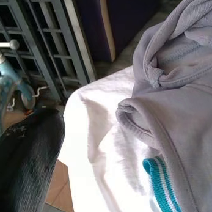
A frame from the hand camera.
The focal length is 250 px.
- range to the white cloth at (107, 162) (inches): 10
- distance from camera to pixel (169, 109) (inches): 8
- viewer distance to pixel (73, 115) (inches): 14
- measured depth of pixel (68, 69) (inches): 46
